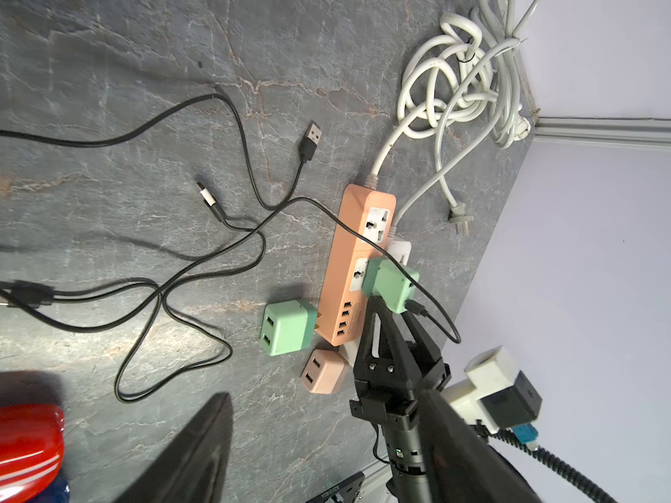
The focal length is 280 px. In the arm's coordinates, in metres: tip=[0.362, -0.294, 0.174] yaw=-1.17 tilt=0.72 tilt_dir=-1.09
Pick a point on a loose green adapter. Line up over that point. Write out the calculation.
Loose green adapter: pixel (289, 326)
Spot straight below the gripper: (177, 255)
Error right in the picture: about 0.072 m
Error up in the picture: about -0.079 m
Picture right, in the arm's axes = (cos(yaw), sin(yaw)) = (cos(-1.17), sin(-1.17)) = (0.390, -0.921)
Picture up, in the arm's axes = (-sin(yaw), cos(yaw)) = (0.921, 0.390)
Move = error right * picture right + error up * picture up = 0.072 * (0.390, -0.921) + (-0.079) * (0.921, 0.390) = (-0.045, -0.097) m
New position = tip + move = (0.362, -0.294) + (-0.045, -0.097) = (0.317, -0.391) m
Length of the move = sqrt((-0.045)^2 + (-0.097)^2) = 0.107 m
Lined up before the move (within 0.02 m)? 0.107 >= 0.02, so no
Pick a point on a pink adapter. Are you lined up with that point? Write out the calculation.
Pink adapter: pixel (323, 372)
Spot straight below the gripper: (177, 255)
Error right in the picture: about 0.113 m
Error up in the picture: about -0.162 m
Picture right, in the arm's axes = (cos(yaw), sin(yaw)) = (cos(-1.17), sin(-1.17)) = (0.390, -0.921)
Picture up, in the arm's axes = (-sin(yaw), cos(yaw)) = (0.921, 0.390)
Move = error right * picture right + error up * picture up = 0.113 * (0.390, -0.921) + (-0.162) * (0.921, 0.390) = (-0.105, -0.167) m
New position = tip + move = (0.362, -0.294) + (-0.105, -0.167) = (0.257, -0.461) m
Length of the move = sqrt((-0.105)^2 + (-0.167)^2) = 0.197 m
Lined up (within 0.02 m)? 0.197 >= 0.02, so no
